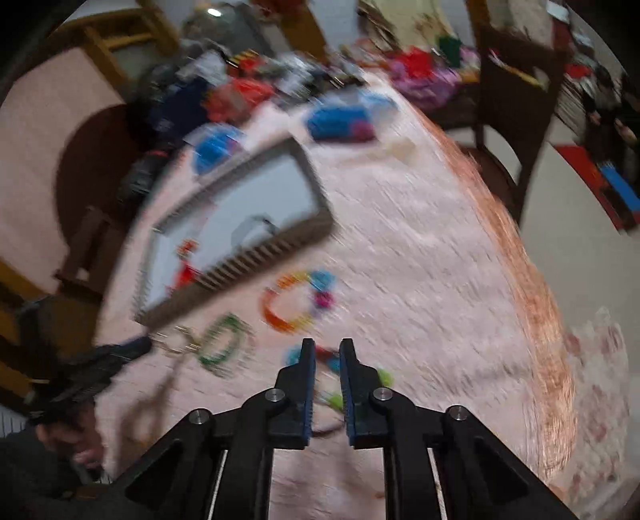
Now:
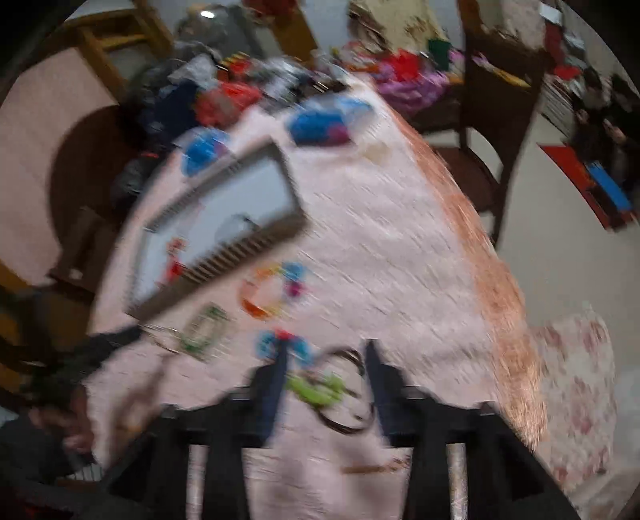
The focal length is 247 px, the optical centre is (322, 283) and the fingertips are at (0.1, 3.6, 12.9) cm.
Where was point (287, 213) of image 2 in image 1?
[312, 215]
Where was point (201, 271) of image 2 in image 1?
[215, 276]
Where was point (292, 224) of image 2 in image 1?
[318, 227]
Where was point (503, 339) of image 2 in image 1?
[542, 354]
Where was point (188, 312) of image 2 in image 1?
[203, 322]
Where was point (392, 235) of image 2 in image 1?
[427, 240]
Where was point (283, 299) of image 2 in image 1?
[310, 310]
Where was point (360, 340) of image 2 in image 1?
[397, 358]
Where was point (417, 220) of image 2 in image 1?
[452, 224]
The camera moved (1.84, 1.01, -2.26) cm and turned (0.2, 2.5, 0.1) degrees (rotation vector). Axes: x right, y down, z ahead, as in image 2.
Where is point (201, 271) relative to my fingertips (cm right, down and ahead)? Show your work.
Same point in image 1: (215, 276)
Lens distortion: small
Without the rotation = (215, 276) rotated by (-0.2, -2.5, -0.1) degrees = (202, 277)
Parallax in y = 277 - 271 = 6 px, too small to triangulate
Depth by eye ≈ 28.7 cm
Right of the camera ≈ -15.4 cm
Down from the camera ≈ -1.6 cm
Offset = (right, down, depth) - fingertips = (-15.4, -1.6, 28.7) - (0.1, 3.6, 12.9) = (-15.5, -5.2, 15.8) cm
Between the fingers? no
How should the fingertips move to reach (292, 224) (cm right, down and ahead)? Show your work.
Same point in image 1: (318, 227)
Lens distortion: small
Without the rotation = (318, 227) rotated by (-0.2, -2.5, -0.1) degrees = (307, 228)
Parallax in x = 307 - 292 = 15 px
Pixels from centre = 307 - 322 = -15 px
Depth = (focal length × move right - pixels from centre × move ahead) / parallax = (247 × 1.84 - (-15) × (-2.26)) / 15 = (454.48 - 33.9) / 15 = 420.58 / 15 = 28.0 cm
Right of the camera ≈ -3.5 cm
Down from the camera ≈ -6.9 cm
Offset = (right, down, depth) - fingertips = (-3.5, -6.9, 28.0) - (0.1, 3.6, 12.9) = (-3.6, -10.5, 15.1) cm
Between the fingers? no
